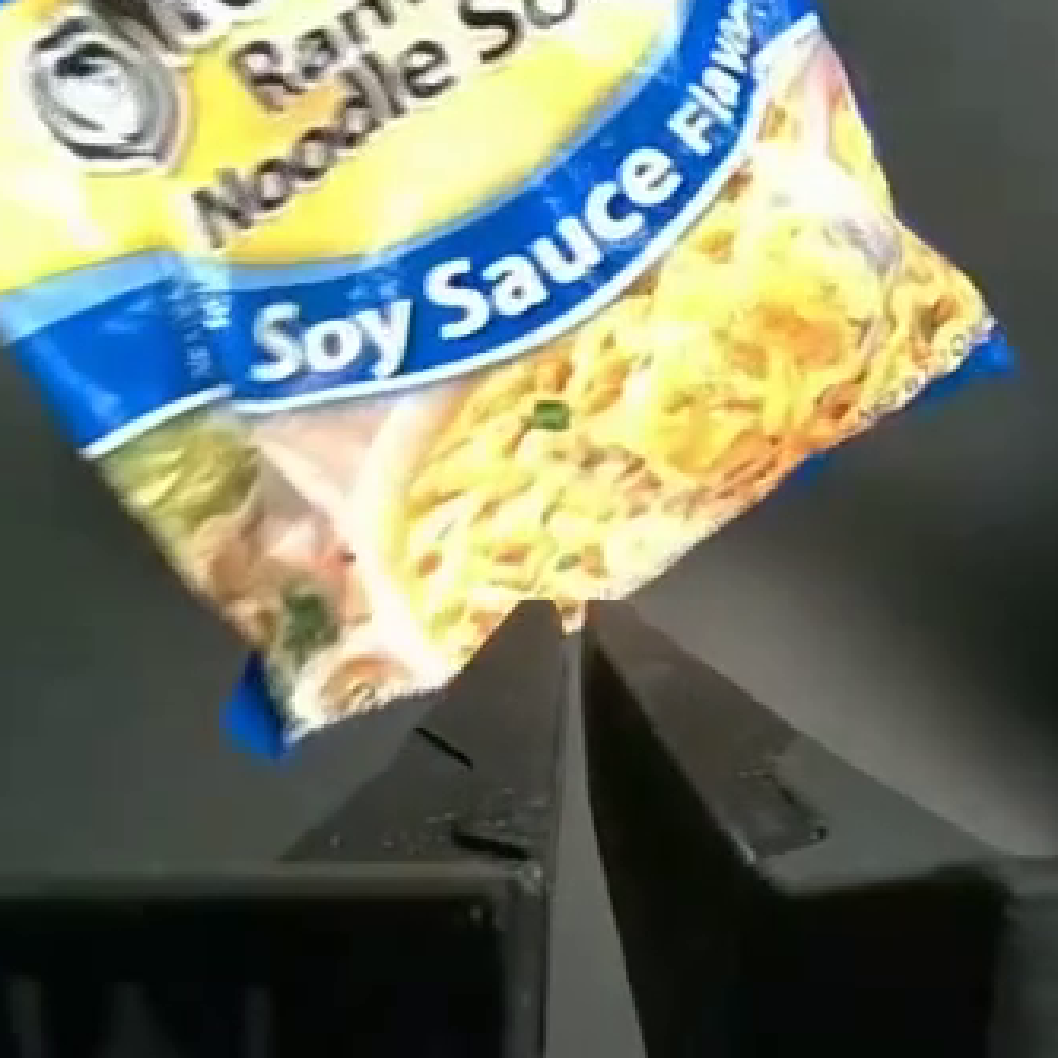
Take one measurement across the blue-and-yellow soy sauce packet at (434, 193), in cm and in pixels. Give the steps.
Real span ≈ 11.1 cm
Endpoints: (50, 389), (809, 4)
Span in pixels = sqrt((809 - 50)^2 + (389 - 4)^2) = 851 px
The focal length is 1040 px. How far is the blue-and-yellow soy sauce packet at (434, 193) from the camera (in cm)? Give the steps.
Depth = focal length * real span / span in pixels = 1040 * 11.1 / 851 = 13.6 cm
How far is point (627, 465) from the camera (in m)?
0.143
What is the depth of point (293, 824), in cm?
19.2
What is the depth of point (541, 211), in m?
0.130
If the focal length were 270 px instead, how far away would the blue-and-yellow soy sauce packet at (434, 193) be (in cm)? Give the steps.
Depth = focal length * real span / span in pixels = 270 * 11.1 / 851 = 3.5 cm
